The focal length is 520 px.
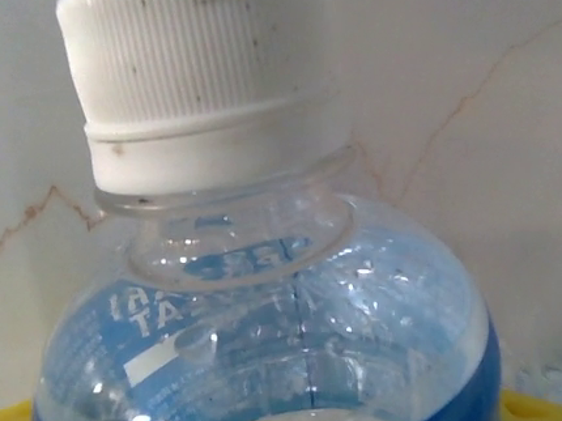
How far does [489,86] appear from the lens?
0.124 meters

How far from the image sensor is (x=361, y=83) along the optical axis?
4.44 inches

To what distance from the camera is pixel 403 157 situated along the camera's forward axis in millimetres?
121

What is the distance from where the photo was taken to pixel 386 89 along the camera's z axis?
0.378 feet

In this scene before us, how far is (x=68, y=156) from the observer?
97 mm

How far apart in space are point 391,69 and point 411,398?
0.076 metres

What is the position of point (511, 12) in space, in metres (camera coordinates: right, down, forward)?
(0.054, -0.046, 0.120)

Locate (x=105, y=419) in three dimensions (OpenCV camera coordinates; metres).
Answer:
(-0.021, 0.025, 0.060)

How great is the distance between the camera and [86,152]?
0.322ft

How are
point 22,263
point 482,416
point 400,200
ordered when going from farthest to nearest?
1. point 400,200
2. point 22,263
3. point 482,416

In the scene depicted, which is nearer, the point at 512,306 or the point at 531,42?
the point at 531,42

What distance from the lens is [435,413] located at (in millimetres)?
60

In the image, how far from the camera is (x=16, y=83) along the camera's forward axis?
0.299ft

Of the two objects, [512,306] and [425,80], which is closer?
[425,80]

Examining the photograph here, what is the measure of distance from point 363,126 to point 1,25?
2.88 inches

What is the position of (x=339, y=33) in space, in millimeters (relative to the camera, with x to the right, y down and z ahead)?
(12, -37, 108)

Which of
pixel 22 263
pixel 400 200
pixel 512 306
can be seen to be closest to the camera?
pixel 22 263

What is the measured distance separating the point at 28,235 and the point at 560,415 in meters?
0.097

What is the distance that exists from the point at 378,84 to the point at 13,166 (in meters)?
0.076

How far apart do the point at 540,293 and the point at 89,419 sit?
13.2 centimetres

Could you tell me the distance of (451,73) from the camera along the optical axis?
0.119 meters

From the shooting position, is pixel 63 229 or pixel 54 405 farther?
pixel 63 229
